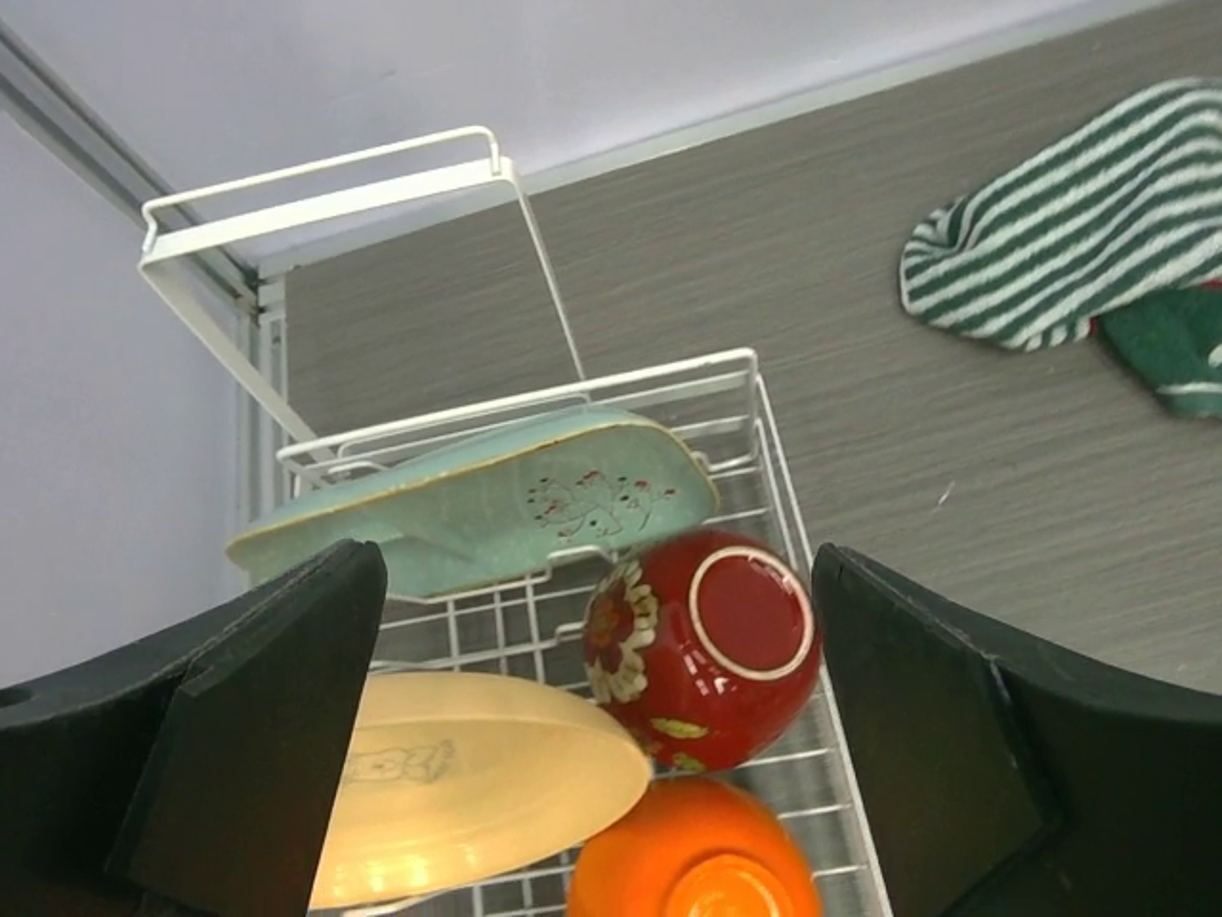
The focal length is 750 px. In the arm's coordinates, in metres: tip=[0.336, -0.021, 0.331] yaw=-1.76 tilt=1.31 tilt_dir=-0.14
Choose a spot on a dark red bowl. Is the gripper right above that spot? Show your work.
Dark red bowl: pixel (701, 640)
Spot straight below the gripper: (685, 683)
Offset right in the picture ≈ 0.008 m
Offset up in the picture ≈ 0.017 m
Picture right, in the arm's axes = (cos(yaw), sin(yaw)) = (cos(-1.76), sin(-1.76)) = (-0.188, -0.982)
Picture up, in the arm's axes = (-sin(yaw), cos(yaw)) = (0.982, -0.188)
Move = offset right × picture right + offset up × picture up = 0.008 × (-0.188, -0.982) + 0.017 × (0.982, -0.188) = (0.015, -0.011) m
Goal = tip + move = (0.336, -0.021) + (0.015, -0.011) = (0.351, -0.032) m
Length of the move = √(0.015² + (-0.011)²) = 0.019 m
Lined up (within 0.02 m)? 0.019 < 0.02, so yes
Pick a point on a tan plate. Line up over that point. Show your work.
Tan plate: pixel (478, 774)
Spot straight below the gripper: (685, 683)
Offset right in the picture ≈ -0.090 m
Offset up in the picture ≈ -0.034 m
Picture right, in the arm's axes = (cos(yaw), sin(yaw)) = (cos(-1.76), sin(-1.76)) = (-0.188, -0.982)
Picture up, in the arm's axes = (-sin(yaw), cos(yaw)) = (0.982, -0.188)
Move = offset right × picture right + offset up × picture up = -0.090 × (-0.188, -0.982) + (-0.034) × (0.982, -0.188) = (-0.016, 0.095) m
Goal = tip + move = (0.336, -0.021) + (-0.016, 0.095) = (0.320, 0.074) m
Length of the move = √((-0.016)² + 0.095²) = 0.096 m
Lined up before moving (within 0.02 m)? 0.096 ≥ 0.02, so no
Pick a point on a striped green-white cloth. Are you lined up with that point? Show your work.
Striped green-white cloth: pixel (1104, 220)
Spot straight below the gripper: (685, 683)
Offset right in the picture ≈ 0.255 m
Offset up in the picture ≈ 0.264 m
Picture right, in the arm's axes = (cos(yaw), sin(yaw)) = (cos(-1.76), sin(-1.76)) = (-0.188, -0.982)
Picture up, in the arm's axes = (-sin(yaw), cos(yaw)) = (0.982, -0.188)
Move = offset right × picture right + offset up × picture up = 0.255 × (-0.188, -0.982) + 0.264 × (0.982, -0.188) = (0.211, -0.300) m
Goal = tip + move = (0.336, -0.021) + (0.211, -0.300) = (0.547, -0.321) m
Length of the move = √(0.211² + (-0.300)²) = 0.367 m
Lined up (within 0.02 m)? 0.367 ≥ 0.02, so no
